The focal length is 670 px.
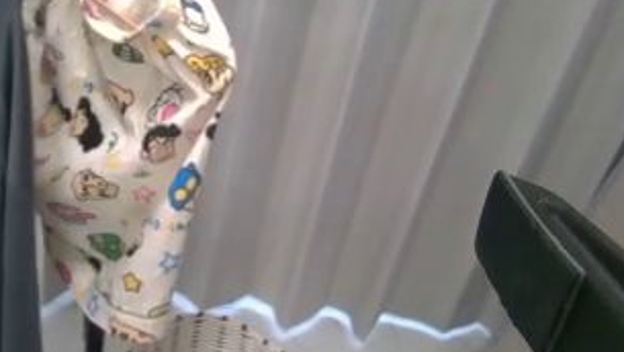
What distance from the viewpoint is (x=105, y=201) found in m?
0.617

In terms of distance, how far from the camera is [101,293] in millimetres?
664

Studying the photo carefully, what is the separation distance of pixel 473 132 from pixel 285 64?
17.02 inches

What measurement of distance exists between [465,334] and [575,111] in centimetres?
62.1

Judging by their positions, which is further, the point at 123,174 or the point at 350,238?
the point at 350,238

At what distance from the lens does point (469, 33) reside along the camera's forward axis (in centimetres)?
134.3

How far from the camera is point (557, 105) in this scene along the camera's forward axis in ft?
4.880

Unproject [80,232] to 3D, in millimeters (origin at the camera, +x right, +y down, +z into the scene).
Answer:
(-235, 57, 643)

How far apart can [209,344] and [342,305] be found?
2.428ft

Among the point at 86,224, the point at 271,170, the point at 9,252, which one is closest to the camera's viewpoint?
the point at 9,252

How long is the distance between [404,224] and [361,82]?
0.355 metres

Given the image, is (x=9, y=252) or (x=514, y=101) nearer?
(x=9, y=252)

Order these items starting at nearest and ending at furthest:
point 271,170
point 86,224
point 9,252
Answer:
point 9,252
point 86,224
point 271,170

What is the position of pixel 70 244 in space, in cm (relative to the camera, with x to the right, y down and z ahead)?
(-25.2, 7.1, 65.9)

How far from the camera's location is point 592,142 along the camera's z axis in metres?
1.555

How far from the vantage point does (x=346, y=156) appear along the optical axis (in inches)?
56.27

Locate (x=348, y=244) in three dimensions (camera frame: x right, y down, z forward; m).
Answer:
(0.078, 0.159, 1.558)

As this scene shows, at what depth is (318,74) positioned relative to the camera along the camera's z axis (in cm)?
133.9

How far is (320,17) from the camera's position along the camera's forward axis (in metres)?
1.282

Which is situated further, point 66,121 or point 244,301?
point 244,301

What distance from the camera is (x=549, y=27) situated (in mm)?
1387

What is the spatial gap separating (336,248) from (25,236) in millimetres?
1080

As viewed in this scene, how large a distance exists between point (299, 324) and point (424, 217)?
1.282 feet
